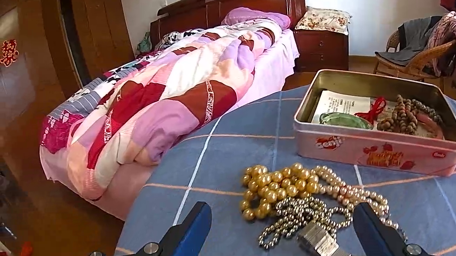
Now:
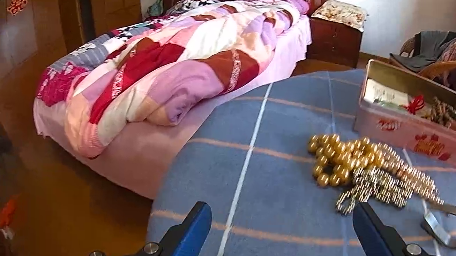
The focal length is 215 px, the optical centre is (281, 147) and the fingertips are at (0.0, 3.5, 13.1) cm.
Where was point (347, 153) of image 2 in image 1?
[274, 184]
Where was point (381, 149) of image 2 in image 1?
[316, 173]
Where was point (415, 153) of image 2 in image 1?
[369, 167]
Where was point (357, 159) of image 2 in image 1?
[283, 189]
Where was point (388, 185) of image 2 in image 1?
[319, 214]
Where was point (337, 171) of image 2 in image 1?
[261, 204]
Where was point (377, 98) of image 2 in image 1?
[330, 110]
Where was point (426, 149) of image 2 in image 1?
[381, 161]
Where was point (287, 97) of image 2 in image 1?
[232, 130]
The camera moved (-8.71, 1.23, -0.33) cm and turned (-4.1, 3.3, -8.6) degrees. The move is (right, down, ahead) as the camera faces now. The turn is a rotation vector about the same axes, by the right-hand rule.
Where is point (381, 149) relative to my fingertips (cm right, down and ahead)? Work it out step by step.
In image 1: (316, 173)
Lens distortion: too large to triangulate
Estimated depth ~ 21.8 cm
Right of the camera ~ 10.9 cm
Down from the camera ~ 0.2 cm
From the fingertips = (right, down, depth) - fingertips = (10.9, 0.2, 21.8) - (0.0, 3.5, 13.1) = (10.9, -3.3, 8.7) cm
Is that point where the fingertips would close? no
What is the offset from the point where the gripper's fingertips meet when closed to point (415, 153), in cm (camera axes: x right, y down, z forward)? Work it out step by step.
In image 1: (369, 167)
Lens distortion: too large to triangulate
Estimated depth ~ 23.3 cm
Right of the camera ~ 16.9 cm
Down from the camera ~ 0.7 cm
From the fingertips = (right, down, depth) - fingertips = (16.9, 0.7, 23.3) - (0.0, 3.5, 13.1) = (16.9, -2.8, 10.2) cm
Is that point where the fingertips would close? no
